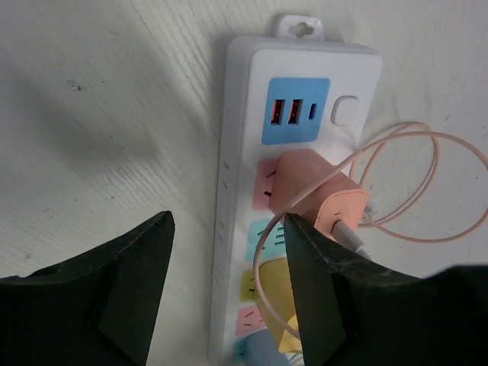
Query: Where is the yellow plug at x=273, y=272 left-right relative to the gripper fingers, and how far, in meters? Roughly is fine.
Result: 0.03 meters to the right, approximately.
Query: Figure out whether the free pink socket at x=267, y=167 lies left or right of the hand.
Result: Confirmed: right.
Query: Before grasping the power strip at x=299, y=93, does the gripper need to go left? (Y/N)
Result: N
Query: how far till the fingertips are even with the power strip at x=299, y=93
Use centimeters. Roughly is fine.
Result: About 4 centimeters.
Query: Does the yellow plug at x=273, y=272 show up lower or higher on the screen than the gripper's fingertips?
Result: In the picture, the yellow plug at x=273, y=272 appears lower than the gripper's fingertips.
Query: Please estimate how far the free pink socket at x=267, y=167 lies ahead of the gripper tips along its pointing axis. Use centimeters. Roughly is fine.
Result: 3 centimeters or so.
